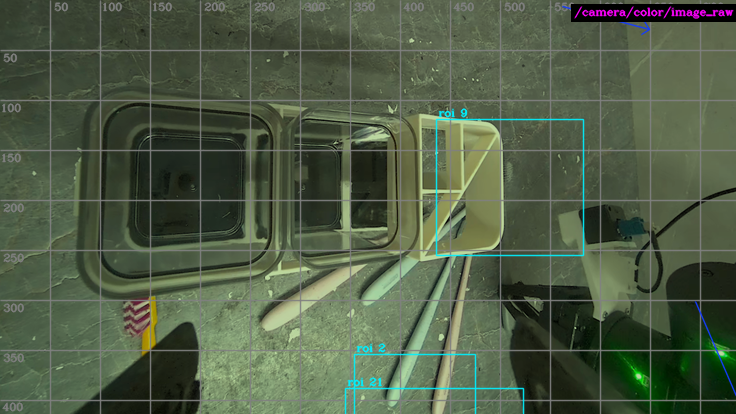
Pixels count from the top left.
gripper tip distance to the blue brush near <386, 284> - 21 centimeters.
